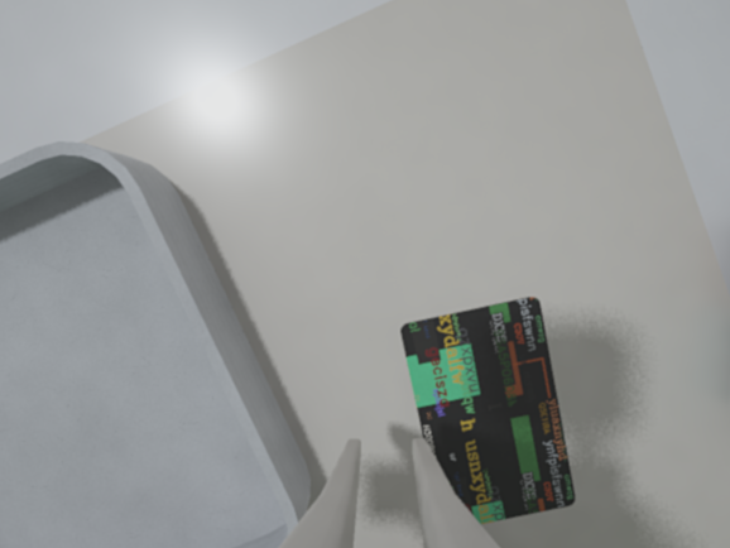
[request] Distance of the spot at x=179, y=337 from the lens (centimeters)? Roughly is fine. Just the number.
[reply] 17
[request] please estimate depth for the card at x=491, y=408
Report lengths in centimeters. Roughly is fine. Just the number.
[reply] 17
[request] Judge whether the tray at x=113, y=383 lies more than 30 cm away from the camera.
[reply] no
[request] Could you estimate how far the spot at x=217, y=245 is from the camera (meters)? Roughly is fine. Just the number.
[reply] 0.17
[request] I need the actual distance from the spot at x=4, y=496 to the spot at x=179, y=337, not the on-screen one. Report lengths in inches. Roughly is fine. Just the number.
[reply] 4
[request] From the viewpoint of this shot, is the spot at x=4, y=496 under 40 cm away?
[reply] yes
